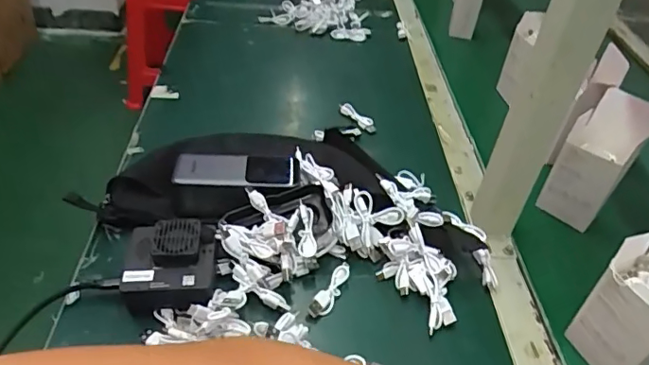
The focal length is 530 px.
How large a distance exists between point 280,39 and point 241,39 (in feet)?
0.243

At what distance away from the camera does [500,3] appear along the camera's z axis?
36.64 inches

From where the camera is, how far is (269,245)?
0.496 m

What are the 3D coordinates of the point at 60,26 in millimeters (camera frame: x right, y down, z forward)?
(-957, -563, 1915)

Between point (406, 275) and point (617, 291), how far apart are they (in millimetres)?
179

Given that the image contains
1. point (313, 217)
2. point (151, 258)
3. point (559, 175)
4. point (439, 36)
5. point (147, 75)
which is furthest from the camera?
point (147, 75)

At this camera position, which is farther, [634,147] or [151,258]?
[634,147]

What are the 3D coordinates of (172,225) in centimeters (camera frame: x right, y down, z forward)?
(-13.7, 3.9, 47.8)

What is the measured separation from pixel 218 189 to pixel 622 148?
0.422m

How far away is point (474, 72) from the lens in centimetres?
101.1

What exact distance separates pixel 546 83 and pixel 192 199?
35.8cm

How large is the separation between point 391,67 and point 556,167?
416 millimetres

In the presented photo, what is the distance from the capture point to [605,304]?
1.475 ft

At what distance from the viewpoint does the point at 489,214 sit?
55.8 centimetres

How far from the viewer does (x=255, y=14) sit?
0.948m

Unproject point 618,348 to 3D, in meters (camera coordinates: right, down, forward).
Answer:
(0.249, 0.141, 0.448)

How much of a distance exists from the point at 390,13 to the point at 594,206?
0.568m

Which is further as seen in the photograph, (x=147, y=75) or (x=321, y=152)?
(x=147, y=75)

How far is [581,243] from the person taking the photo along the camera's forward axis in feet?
1.990

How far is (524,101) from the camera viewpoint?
46.2 cm

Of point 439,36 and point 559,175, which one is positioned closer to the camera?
point 559,175

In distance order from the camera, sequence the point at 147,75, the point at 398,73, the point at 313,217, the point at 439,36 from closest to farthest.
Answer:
the point at 313,217
the point at 398,73
the point at 439,36
the point at 147,75

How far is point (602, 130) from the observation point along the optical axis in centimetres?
56.9
